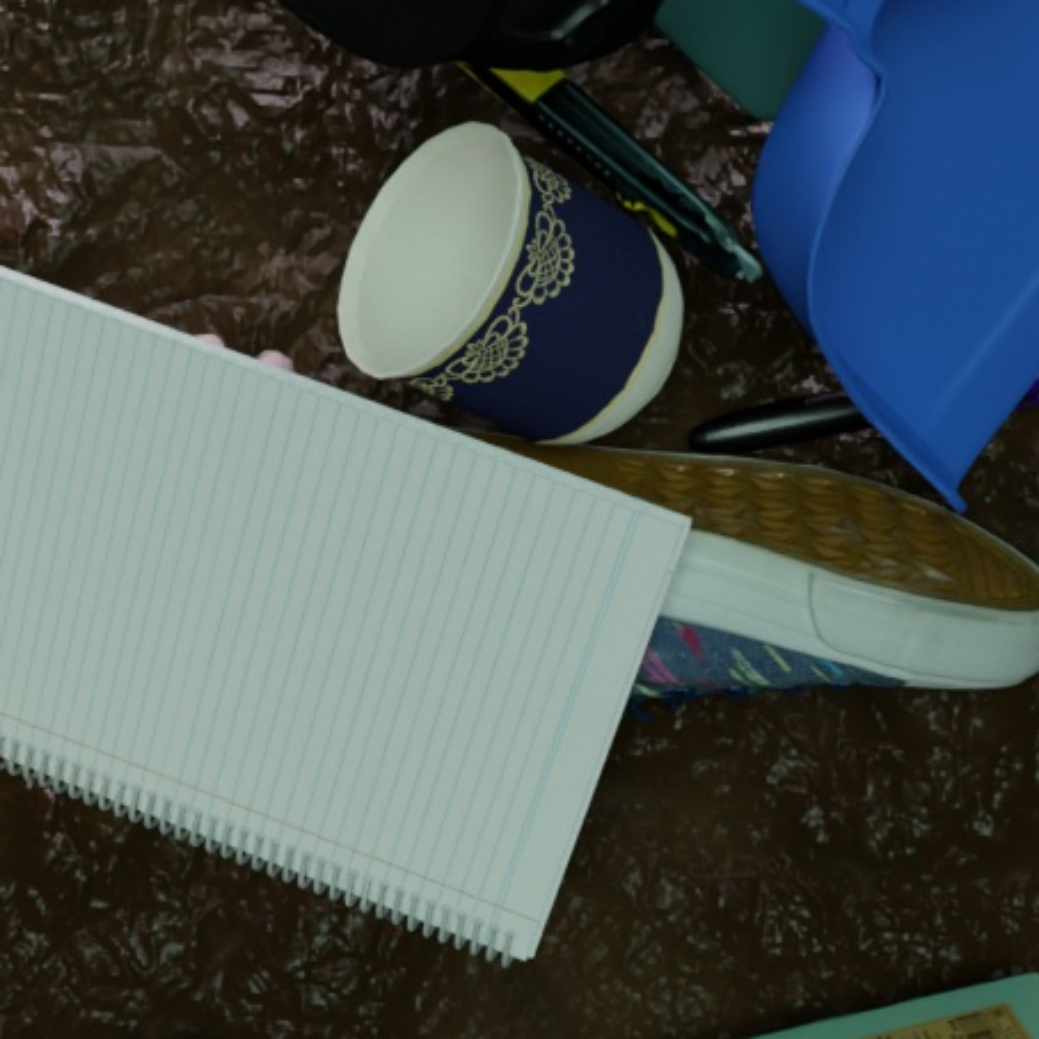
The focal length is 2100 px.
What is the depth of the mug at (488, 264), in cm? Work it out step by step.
Endpoints: (359, 222), (668, 377)
Real size: about 11.3 cm
Size in the image = sqrt((668 - 359)^2 + (377 - 222)^2) = 346 px
Depth = focal length * real size / size in the image = 2100 * 11.3 / 346 = 68.6 cm
